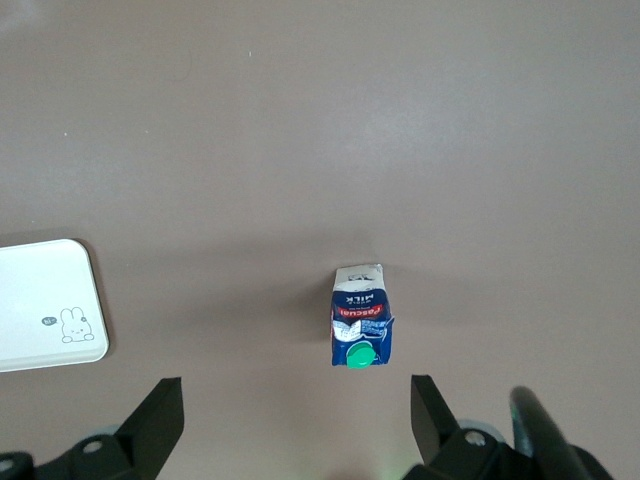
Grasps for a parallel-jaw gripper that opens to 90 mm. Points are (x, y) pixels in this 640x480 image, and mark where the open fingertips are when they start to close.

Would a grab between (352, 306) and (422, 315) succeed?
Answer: No

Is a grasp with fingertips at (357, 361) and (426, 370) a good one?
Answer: No

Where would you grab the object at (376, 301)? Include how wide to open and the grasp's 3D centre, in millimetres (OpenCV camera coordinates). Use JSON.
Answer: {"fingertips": [[322, 329], [399, 329]], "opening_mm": 87, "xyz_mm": [43, 99, 434]}

